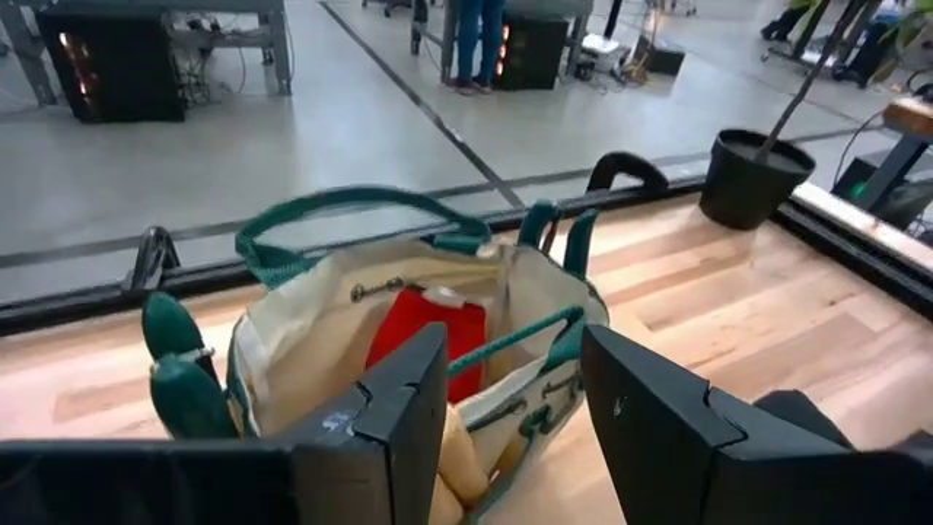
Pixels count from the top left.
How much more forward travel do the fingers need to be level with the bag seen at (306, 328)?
Roughly 11.9 cm ahead of the tips.
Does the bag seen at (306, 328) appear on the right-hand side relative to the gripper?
no
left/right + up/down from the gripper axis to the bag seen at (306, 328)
Move 9.4 cm to the left and 5.7 cm down.
